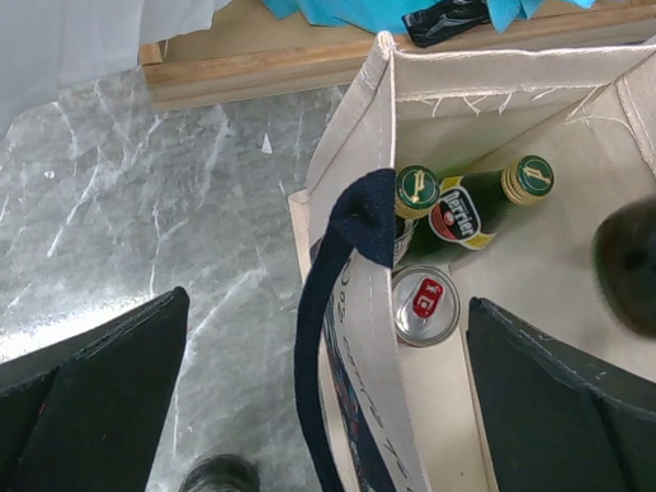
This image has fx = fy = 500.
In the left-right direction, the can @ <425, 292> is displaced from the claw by 55 mm right.
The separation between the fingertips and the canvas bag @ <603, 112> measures 199 mm.
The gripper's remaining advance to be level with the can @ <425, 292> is 98 mm.
